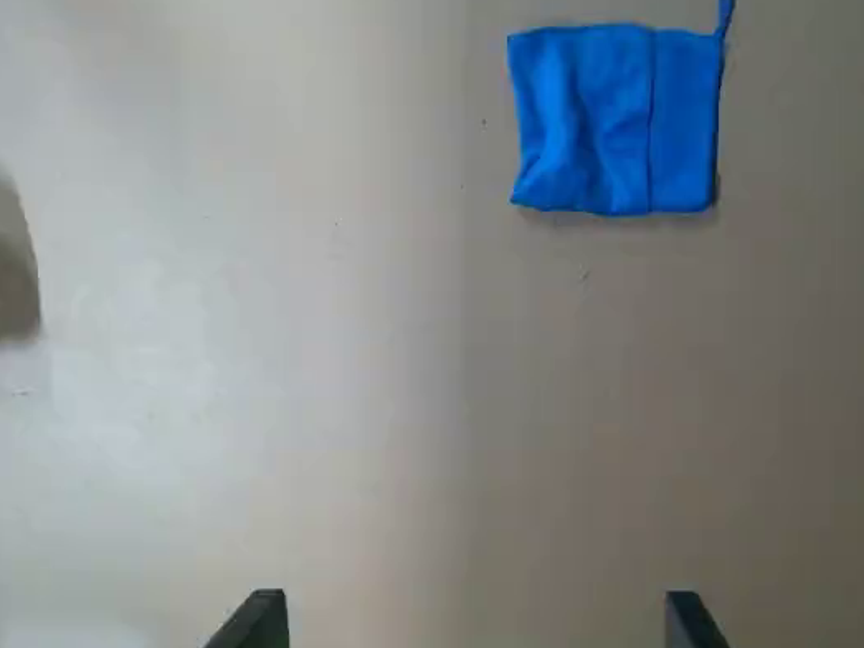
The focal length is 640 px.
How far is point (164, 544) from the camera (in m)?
0.643
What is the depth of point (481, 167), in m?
0.548
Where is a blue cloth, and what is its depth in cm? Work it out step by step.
Location: (618, 101)
Edges: (515, 98), (716, 93)
Span in the image = sqrt((716 - 515)^2 + (98 - 93)^2) = 201 px
True span: about 16.7 cm
Depth = focal length * true span / span in the image = 640 * 16.7 / 201 = 53.2 cm
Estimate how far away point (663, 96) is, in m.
0.525
